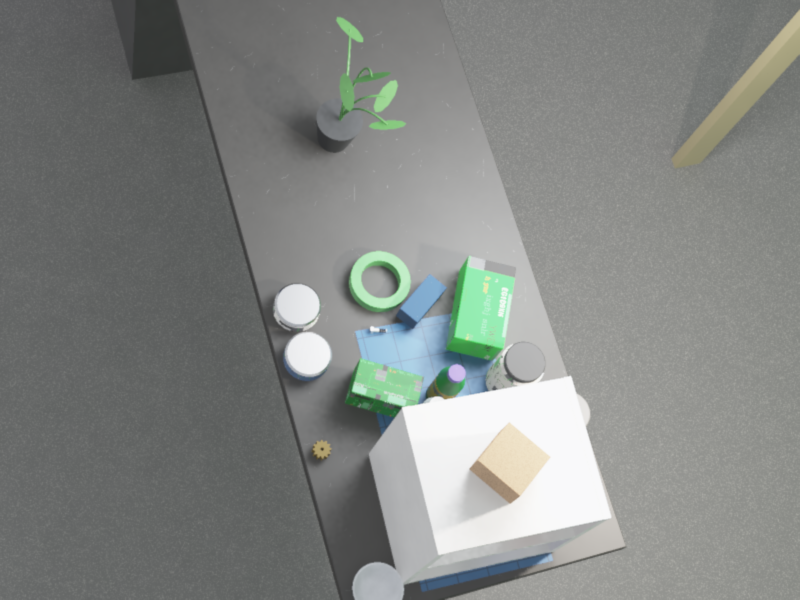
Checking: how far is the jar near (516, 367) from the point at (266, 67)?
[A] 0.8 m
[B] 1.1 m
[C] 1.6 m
[A] 0.8 m
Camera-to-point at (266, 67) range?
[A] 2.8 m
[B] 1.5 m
[A] 2.8 m
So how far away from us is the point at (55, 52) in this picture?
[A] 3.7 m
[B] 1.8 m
[A] 3.7 m
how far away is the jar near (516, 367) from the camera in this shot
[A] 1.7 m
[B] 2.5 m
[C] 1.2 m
[B] 2.5 m
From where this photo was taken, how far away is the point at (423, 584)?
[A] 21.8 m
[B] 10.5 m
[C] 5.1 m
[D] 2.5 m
[D] 2.5 m
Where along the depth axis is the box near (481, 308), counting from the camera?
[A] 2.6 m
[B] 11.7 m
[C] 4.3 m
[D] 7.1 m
[A] 2.6 m
